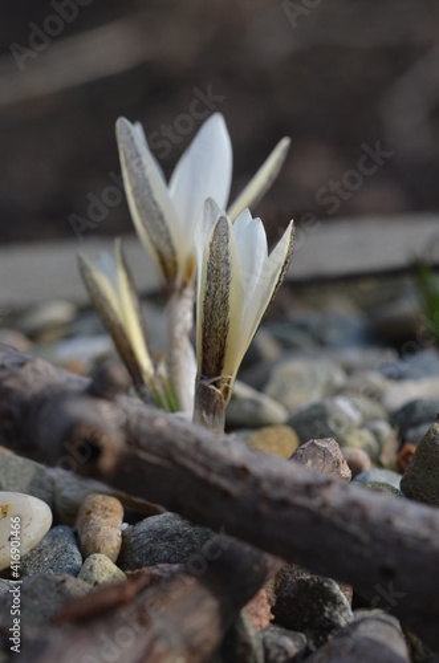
The white crocus flower near (182, 219) is at a depth of 305 millimeters.
The white petal near (149, 200) is at a depth of 301 millimeters.
Pixel (64, 503) is at a depth of 286 millimeters.
Pixel (422, 566) is at a depth of 212 millimeters.
The brown pebble near (100, 525) is at a depth of 267 millimeters.
The flower cluster is at a depth of 306 millimeters.
In this image, the depth of the pebble near (161, 541) is roughly 256 millimeters.
The pebble near (161, 541) and the white petal near (149, 200) sit about 79 millimeters from each other.
